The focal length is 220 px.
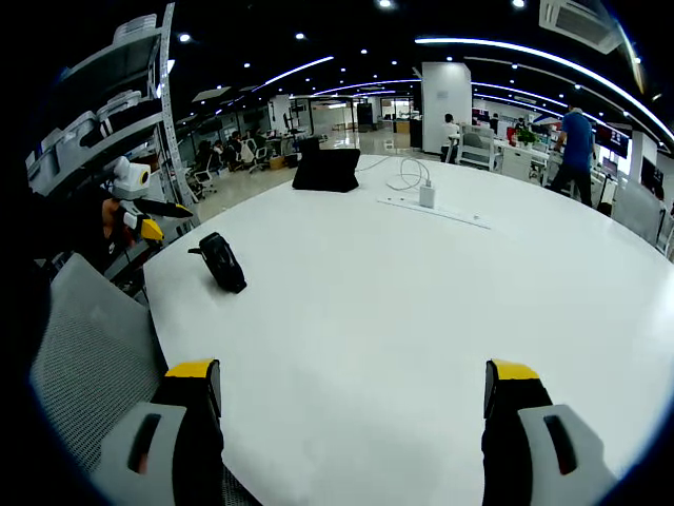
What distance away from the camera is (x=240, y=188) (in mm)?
3707

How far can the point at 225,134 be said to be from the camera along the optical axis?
487.3 cm

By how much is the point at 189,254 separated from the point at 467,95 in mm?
5949

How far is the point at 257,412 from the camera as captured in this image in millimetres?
179

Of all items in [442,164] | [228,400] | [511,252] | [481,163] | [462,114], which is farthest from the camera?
[462,114]

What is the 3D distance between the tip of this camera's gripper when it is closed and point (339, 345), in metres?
0.127

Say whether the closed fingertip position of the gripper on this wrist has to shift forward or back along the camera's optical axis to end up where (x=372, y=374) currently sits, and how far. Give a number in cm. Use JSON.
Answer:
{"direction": "forward", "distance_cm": 8.5}

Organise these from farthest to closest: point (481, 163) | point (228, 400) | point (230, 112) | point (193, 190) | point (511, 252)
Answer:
1. point (230, 112)
2. point (193, 190)
3. point (481, 163)
4. point (511, 252)
5. point (228, 400)

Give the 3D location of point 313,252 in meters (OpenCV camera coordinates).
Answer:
(-0.059, -0.013, 0.409)

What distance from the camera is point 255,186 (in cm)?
361.6

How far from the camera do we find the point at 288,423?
17.1cm

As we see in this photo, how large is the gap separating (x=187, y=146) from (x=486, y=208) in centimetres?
679.2

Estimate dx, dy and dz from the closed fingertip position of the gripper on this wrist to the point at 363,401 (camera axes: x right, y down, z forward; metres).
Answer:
(0.014, 0.077, 0.062)

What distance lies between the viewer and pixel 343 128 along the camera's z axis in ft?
17.796

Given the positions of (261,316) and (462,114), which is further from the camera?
(462,114)

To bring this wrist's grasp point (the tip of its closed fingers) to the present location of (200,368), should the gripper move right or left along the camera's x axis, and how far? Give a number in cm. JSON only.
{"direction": "left", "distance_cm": 7.5}

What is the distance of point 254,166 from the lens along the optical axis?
461.8 centimetres

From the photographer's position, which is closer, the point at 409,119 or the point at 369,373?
the point at 369,373

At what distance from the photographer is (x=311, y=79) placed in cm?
487.8

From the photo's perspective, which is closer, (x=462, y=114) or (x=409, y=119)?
(x=462, y=114)

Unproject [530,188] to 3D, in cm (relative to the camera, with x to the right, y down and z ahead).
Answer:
(75.5, -29.1, 64.6)

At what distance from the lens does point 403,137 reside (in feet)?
17.446

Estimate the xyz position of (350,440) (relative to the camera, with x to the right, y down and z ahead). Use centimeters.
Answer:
(0.4, 16.4, 15.5)

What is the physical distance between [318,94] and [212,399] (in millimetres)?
7068

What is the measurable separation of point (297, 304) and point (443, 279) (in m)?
0.217

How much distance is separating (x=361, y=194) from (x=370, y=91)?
640.0cm

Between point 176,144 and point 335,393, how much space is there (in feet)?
3.906
